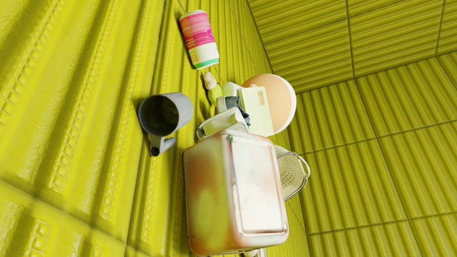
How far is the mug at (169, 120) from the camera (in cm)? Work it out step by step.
Endpoints: (158, 94), (158, 156)
Actual span ≈ 12.9 cm
Span in the image = 156 - 94 = 62 px
Focal length ≈ 330 px
Depth = focal length × actual span / span in the image = 330 × 12.9 / 62 = 68.7 cm
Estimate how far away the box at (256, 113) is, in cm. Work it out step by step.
Endpoints: (251, 87), (261, 135)
Actual span ≈ 17.7 cm
Span in the image = √((261 - 251)² + (135 - 87)²) = 49 px
Depth = focal length × actual span / span in the image = 330 × 17.7 / 49 = 119.2 cm
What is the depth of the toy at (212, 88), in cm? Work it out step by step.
Endpoints: (206, 71), (215, 105)
Actual span ≈ 12.0 cm
Span in the image = √((215 - 206)² + (105 - 71)²) = 35 px
Depth = focal length × actual span / span in the image = 330 × 12.0 / 35 = 113.1 cm
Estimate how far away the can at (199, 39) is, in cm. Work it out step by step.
Endpoints: (190, 11), (207, 67)
Actual span ≈ 18.0 cm
Span in the image = √((207 - 190)² + (67 - 11)²) = 59 px
Depth = focal length × actual span / span in the image = 330 × 18.0 / 59 = 100.7 cm
